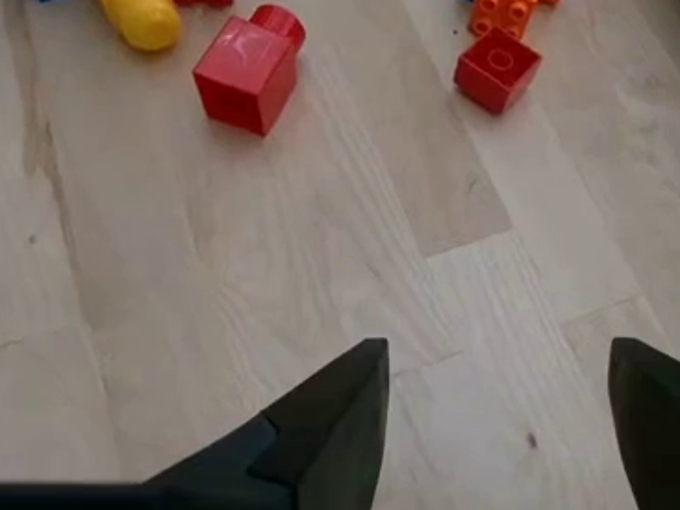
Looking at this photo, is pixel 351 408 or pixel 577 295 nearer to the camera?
pixel 351 408

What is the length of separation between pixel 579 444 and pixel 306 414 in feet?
0.66

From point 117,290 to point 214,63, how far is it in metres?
0.11

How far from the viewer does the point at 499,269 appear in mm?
271

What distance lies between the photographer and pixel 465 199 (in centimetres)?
28.6

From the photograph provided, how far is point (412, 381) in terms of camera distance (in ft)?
0.82

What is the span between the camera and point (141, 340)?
259mm

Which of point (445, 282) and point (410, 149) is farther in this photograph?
point (410, 149)

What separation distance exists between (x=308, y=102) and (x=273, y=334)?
121 mm

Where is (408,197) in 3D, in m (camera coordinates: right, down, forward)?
(0.034, -0.027, 0.286)

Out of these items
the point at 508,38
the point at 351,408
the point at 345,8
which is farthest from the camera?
the point at 345,8

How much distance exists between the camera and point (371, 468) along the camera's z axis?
9.2 cm

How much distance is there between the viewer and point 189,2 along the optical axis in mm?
333

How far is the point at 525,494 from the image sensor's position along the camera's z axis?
0.756ft

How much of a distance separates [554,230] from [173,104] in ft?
0.64

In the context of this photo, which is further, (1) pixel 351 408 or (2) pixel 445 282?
(2) pixel 445 282

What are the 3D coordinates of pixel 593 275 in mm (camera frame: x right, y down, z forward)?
(121, 10, 270)

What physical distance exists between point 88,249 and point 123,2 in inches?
4.65

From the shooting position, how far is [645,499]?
82mm

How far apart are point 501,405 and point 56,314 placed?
0.19 m

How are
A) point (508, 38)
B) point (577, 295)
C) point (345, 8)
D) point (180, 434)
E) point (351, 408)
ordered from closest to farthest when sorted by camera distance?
point (351, 408)
point (180, 434)
point (577, 295)
point (508, 38)
point (345, 8)

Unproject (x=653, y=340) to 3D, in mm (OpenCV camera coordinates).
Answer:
(144, 40, 256)

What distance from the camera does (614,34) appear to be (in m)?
0.33
